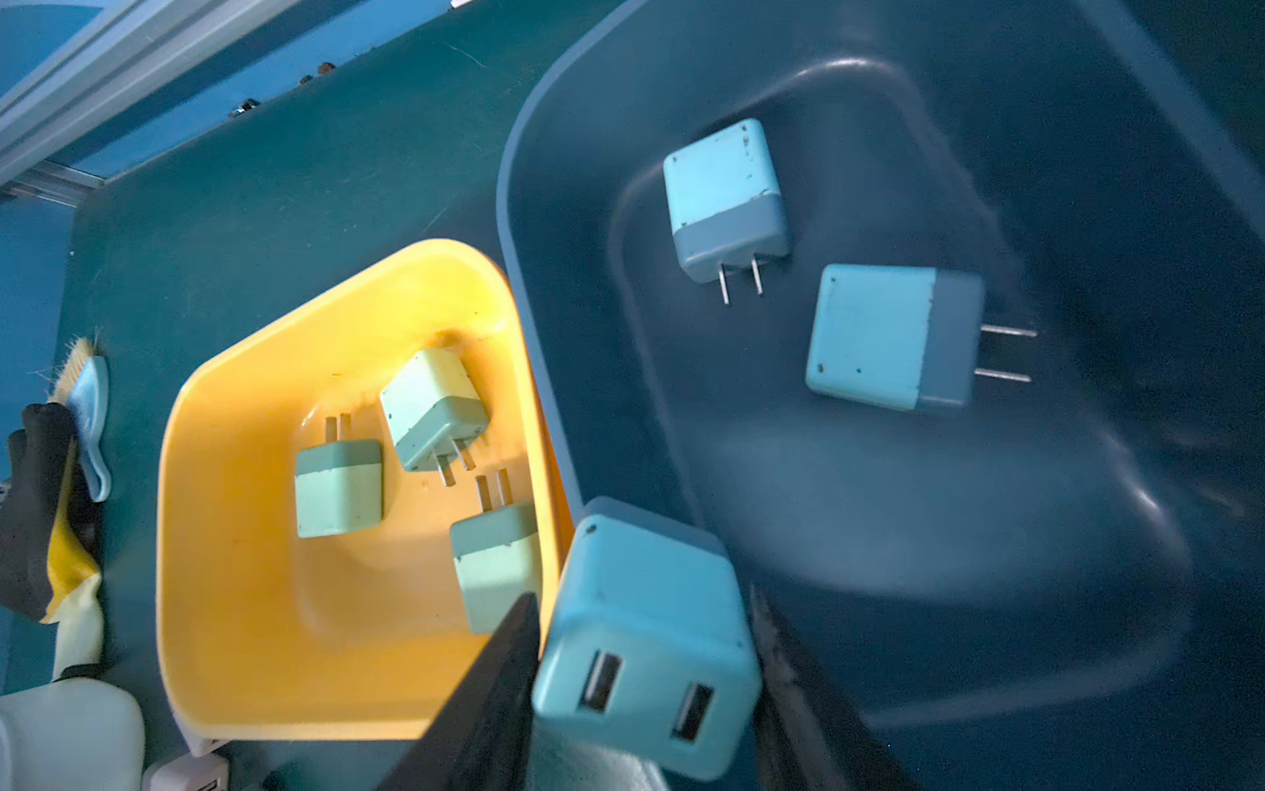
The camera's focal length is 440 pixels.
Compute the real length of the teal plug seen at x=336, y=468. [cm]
6.4 centimetres

